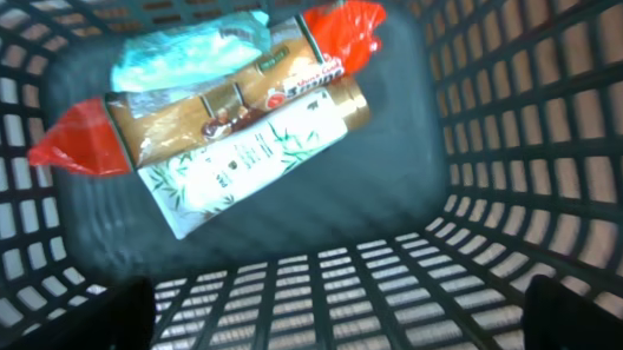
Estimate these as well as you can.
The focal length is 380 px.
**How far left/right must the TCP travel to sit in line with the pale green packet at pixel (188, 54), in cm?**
left by 11.8 cm

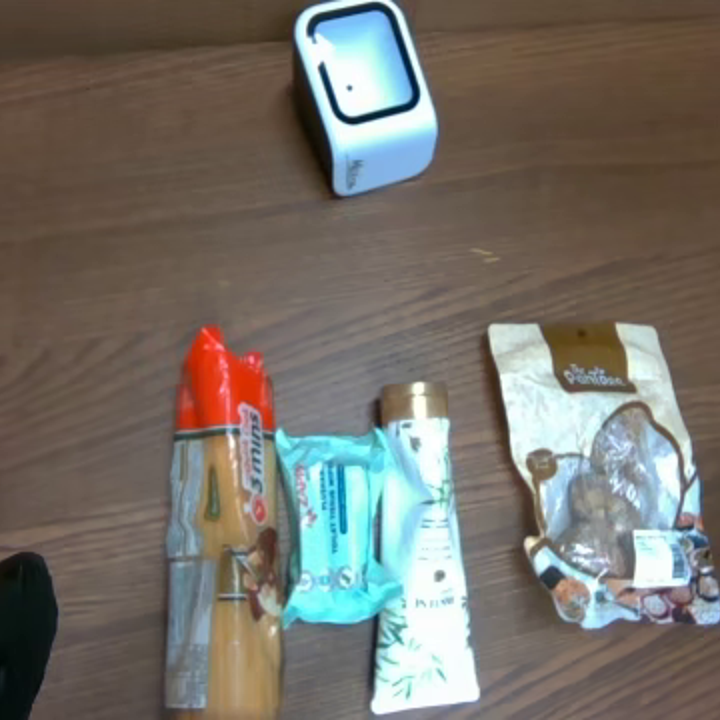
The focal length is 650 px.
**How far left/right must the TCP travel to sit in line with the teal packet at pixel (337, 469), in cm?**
left by 3.3 cm

